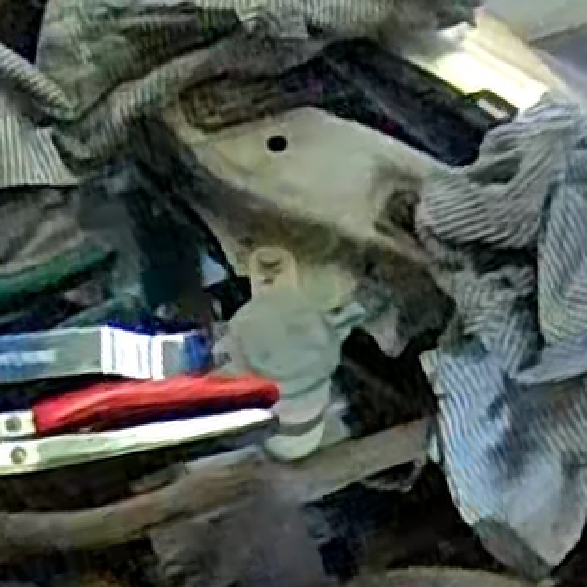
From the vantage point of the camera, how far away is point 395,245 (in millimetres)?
600

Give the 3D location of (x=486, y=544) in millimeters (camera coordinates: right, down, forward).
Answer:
(89, 116, 594)

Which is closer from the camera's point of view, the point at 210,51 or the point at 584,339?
the point at 584,339

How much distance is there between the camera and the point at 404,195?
606 millimetres

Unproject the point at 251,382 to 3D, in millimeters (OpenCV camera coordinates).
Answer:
(-18, 38, 547)

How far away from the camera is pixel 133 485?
1.699ft

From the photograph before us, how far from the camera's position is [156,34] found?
1.993 ft

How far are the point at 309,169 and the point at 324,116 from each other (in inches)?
1.12

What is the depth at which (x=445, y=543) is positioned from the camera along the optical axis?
0.595m

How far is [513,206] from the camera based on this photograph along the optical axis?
541mm

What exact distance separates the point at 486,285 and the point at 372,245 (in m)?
0.067

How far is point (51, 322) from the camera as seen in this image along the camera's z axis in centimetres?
55.9

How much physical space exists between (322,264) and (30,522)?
7.26 inches

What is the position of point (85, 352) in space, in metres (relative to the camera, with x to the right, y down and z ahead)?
(-0.087, 0.025, 0.535)

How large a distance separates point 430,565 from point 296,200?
18.0 centimetres

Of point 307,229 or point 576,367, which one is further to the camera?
point 307,229

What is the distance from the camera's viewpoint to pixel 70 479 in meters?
0.513

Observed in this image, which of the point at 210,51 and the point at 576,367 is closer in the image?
the point at 576,367

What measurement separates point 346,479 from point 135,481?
4.57 inches

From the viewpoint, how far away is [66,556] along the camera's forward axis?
20.17 inches

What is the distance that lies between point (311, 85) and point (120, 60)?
91 millimetres
